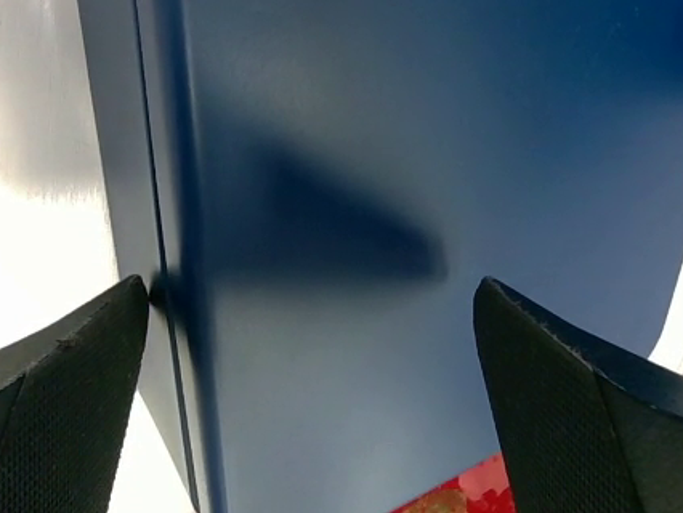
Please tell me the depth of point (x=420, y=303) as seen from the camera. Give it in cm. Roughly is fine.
15 centimetres.
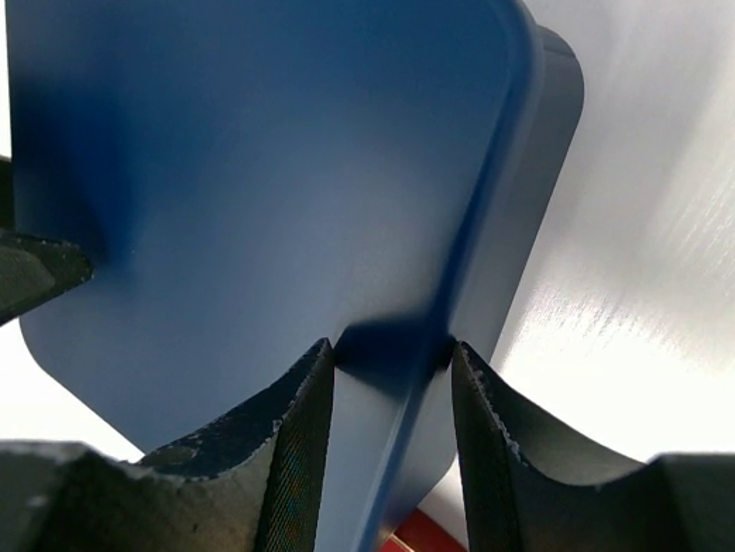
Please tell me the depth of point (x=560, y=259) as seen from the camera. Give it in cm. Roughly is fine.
17 centimetres.
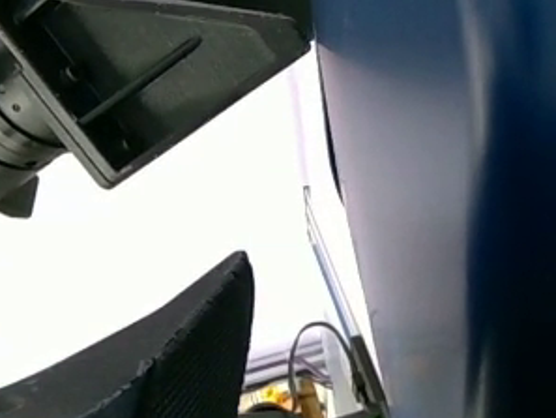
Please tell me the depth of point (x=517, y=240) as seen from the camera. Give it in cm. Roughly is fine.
6 centimetres.
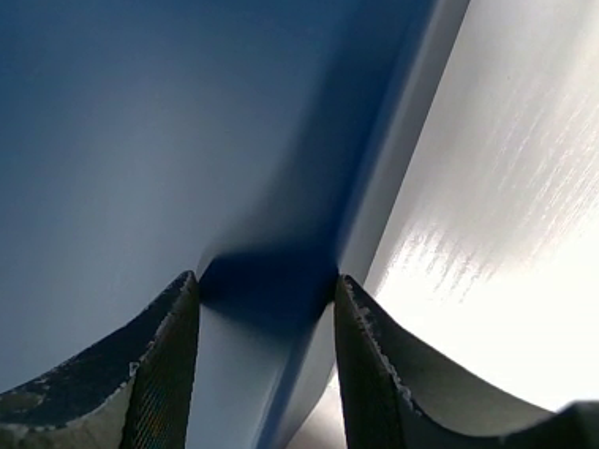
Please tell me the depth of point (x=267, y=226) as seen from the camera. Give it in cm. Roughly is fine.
14 centimetres.
